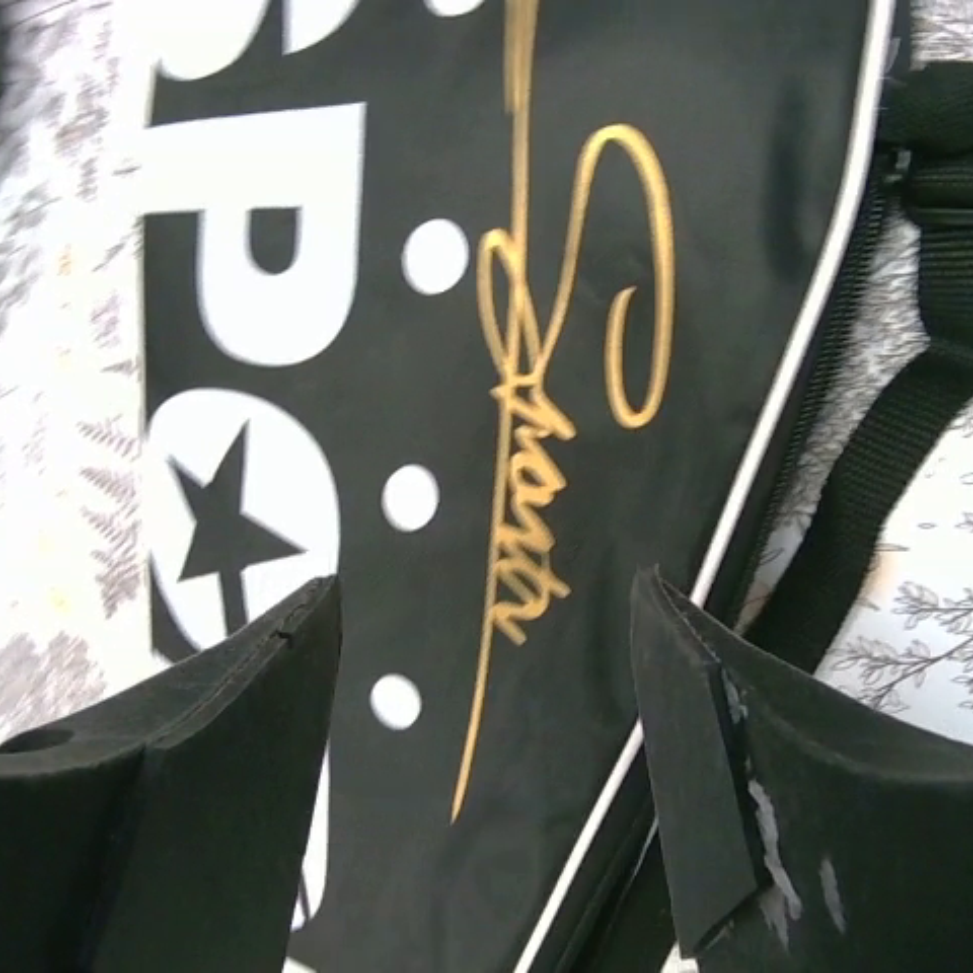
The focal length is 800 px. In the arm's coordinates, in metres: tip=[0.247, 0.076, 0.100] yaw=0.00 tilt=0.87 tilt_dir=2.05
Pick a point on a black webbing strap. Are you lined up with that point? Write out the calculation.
Black webbing strap: pixel (963, 120)
Spot straight below the gripper: (609, 541)
Gap right in the picture ≈ 0.074 m
Gap up in the picture ≈ 0.097 m
Picture right, in the arm's axes = (cos(yaw), sin(yaw)) = (cos(0.00), sin(0.00)) = (1.000, 0.000)
Picture up, in the arm's axes = (-sin(yaw), cos(yaw)) = (0.000, 1.000)
Move = gap right × picture right + gap up × picture up = 0.074 × (1.000, 0.000) + 0.097 × (0.000, 1.000) = (0.074, 0.097) m
Target = tip + move = (0.247, 0.076) + (0.074, 0.097) = (0.321, 0.173) m
Distance to move = √(0.074² + 0.097²) = 0.122 m
Lined up (within 0.02 m)? 0.122 ≥ 0.02, so no
